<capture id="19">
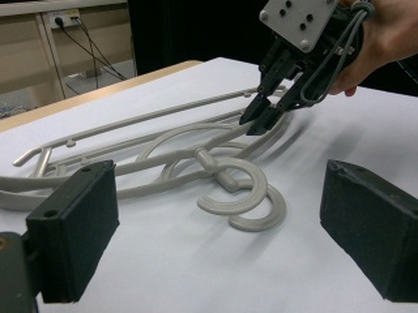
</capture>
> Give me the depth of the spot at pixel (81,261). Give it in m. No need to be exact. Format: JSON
{"answer_m": 0.07}
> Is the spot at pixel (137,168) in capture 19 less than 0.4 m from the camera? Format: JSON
{"answer": true}
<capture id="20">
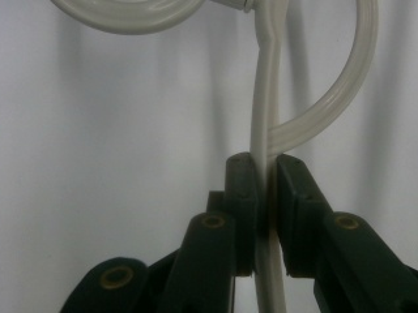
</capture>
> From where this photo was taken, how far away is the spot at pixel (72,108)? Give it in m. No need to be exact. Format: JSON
{"answer_m": 0.16}
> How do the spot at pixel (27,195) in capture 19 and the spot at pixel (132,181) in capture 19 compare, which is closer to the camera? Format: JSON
{"answer": "spot at pixel (27,195) in capture 19"}
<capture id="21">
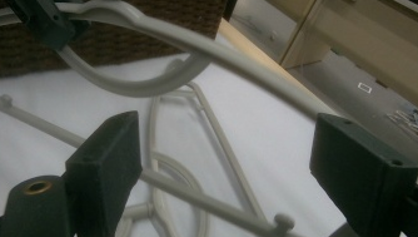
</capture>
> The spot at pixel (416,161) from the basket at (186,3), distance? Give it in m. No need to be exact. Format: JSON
{"answer_m": 1.71}
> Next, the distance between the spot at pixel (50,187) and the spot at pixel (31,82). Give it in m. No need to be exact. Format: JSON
{"answer_m": 0.32}
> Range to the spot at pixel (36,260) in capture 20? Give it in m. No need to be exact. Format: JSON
{"answer_m": 0.15}
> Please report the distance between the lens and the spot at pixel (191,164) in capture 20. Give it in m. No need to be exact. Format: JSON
{"answer_m": 0.16}
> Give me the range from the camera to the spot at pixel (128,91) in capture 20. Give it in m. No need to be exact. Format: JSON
{"answer_m": 0.16}
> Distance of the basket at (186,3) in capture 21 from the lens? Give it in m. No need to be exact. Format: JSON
{"answer_m": 0.39}
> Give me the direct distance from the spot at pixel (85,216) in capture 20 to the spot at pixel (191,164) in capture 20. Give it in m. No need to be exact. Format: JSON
{"answer_m": 0.06}
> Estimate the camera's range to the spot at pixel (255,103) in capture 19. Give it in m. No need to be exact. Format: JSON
{"answer_m": 0.31}
